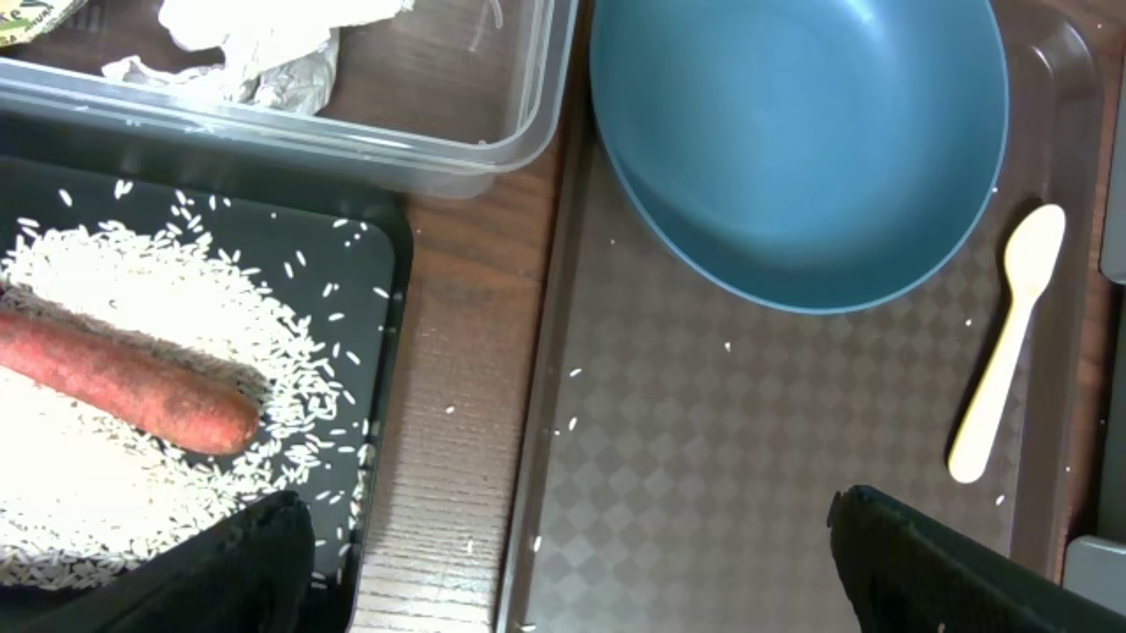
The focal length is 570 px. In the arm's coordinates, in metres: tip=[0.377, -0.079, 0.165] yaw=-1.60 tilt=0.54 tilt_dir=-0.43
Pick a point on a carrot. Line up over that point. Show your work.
Carrot: at (169, 401)
Where the gripper would land: (479, 403)
Gap right in the image ≈ -0.117 m
Gap up in the image ≈ 0.006 m
Image right, in the arm's axes = (cos(yaw), sin(yaw)) = (cos(-1.60), sin(-1.60)) = (-0.029, -1.000)
Image up, in the arm's axes = (-sin(yaw), cos(yaw)) = (1.000, -0.029)
Move = gap right * image right + gap up * image up = -0.117 * (-0.029, -1.000) + 0.006 * (1.000, -0.029) = (0.009, 0.117) m
New position = tip + move = (0.377, -0.079) + (0.009, 0.117) = (0.386, 0.038) m
Distance to move = sqrt(0.009^2 + 0.117^2) = 0.117 m
Lined up already (within 0.02 m)? 0.117 >= 0.02, so no
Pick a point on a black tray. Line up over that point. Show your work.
Black tray: at (287, 208)
Where the gripper would land: (479, 403)
Gap right in the image ≈ -0.084 m
Gap up in the image ≈ 0.085 m
Image right, in the arm's axes = (cos(yaw), sin(yaw)) = (cos(-1.60), sin(-1.60)) = (-0.029, -1.000)
Image up, in the arm's axes = (-sin(yaw), cos(yaw)) = (1.000, -0.029)
Move = gap right * image right + gap up * image up = -0.084 * (-0.029, -1.000) + 0.085 * (1.000, -0.029) = (0.087, 0.082) m
New position = tip + move = (0.377, -0.079) + (0.087, 0.082) = (0.464, 0.003) m
Distance to move = sqrt(0.087^2 + 0.082^2) = 0.120 m
Lined up already (within 0.02 m)? 0.120 >= 0.02, so no
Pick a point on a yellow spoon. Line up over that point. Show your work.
Yellow spoon: at (1038, 236)
Where the gripper would land: (479, 403)
Gap right in the image ≈ 0.307 m
Gap up in the image ≈ 0.088 m
Image right, in the arm's axes = (cos(yaw), sin(yaw)) = (cos(-1.60), sin(-1.60)) = (-0.029, -1.000)
Image up, in the arm's axes = (-sin(yaw), cos(yaw)) = (1.000, -0.029)
Move = gap right * image right + gap up * image up = 0.307 * (-0.029, -1.000) + 0.088 * (1.000, -0.029) = (0.079, -0.310) m
New position = tip + move = (0.377, -0.079) + (0.079, -0.310) = (0.456, -0.389) m
Distance to move = sqrt(0.079^2 + (-0.310)^2) = 0.320 m
Lined up already (within 0.02 m)? 0.320 >= 0.02, so no
